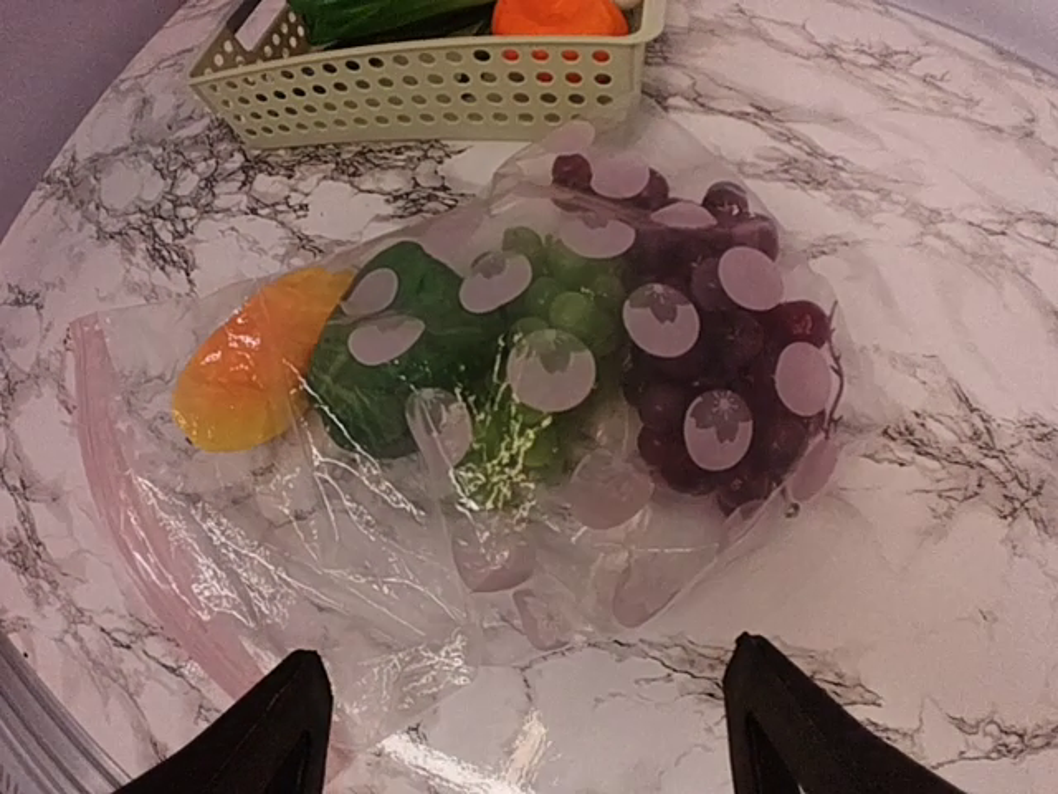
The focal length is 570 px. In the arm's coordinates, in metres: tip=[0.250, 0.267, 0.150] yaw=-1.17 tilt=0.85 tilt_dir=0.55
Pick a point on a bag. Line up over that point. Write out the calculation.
Bag: pixel (516, 412)
Spot straight below the gripper: (578, 636)
Offset right in the image ≈ -0.011 m
Offset up in the image ≈ 0.070 m
Image right, in the arm's axes = (cos(yaw), sin(yaw)) = (cos(-1.17), sin(-1.17)) = (0.390, -0.921)
Image up, in the arm's axes = (-sin(yaw), cos(yaw)) = (0.921, 0.390)
Move = offset right × image right + offset up × image up = -0.011 × (0.390, -0.921) + 0.070 × (0.921, 0.390) = (0.060, 0.037) m
New position = tip + move = (0.250, 0.267) + (0.060, 0.037) = (0.310, 0.304) m
Length of the move = √(0.060² + 0.037²) = 0.070 m
Lined up already (within 0.02 m)? 0.070 ≥ 0.02, so no
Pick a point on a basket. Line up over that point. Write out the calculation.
Basket: pixel (480, 86)
Spot straight below the gripper: (578, 636)
Offset right in the image ≈ -0.035 m
Offset up in the image ≈ 0.264 m
Image right, in the arm's axes = (cos(yaw), sin(yaw)) = (cos(-1.17), sin(-1.17)) = (0.390, -0.921)
Image up, in the arm's axes = (-sin(yaw), cos(yaw)) = (0.921, 0.390)
Move = offset right × image right + offset up × image up = -0.035 × (0.390, -0.921) + 0.264 × (0.921, 0.390) = (0.229, 0.135) m
New position = tip + move = (0.250, 0.267) + (0.229, 0.135) = (0.479, 0.402) m
Length of the move = √(0.229² + 0.135²) = 0.266 m
Lined up already (within 0.02 m)? 0.266 ≥ 0.02, so no
